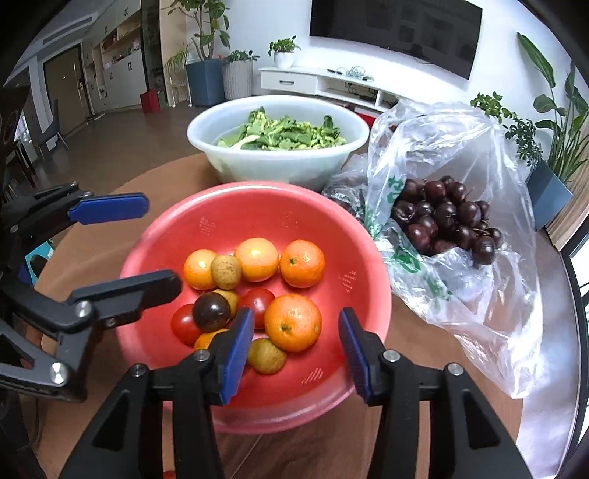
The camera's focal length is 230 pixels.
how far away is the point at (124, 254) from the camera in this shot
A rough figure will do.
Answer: 8 inches
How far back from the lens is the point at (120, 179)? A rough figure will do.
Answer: 44 inches
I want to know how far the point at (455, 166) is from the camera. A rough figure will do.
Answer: 8 inches
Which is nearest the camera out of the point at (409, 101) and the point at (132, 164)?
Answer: the point at (409, 101)
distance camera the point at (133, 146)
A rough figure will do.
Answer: 55 inches
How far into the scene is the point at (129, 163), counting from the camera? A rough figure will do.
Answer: 49 inches
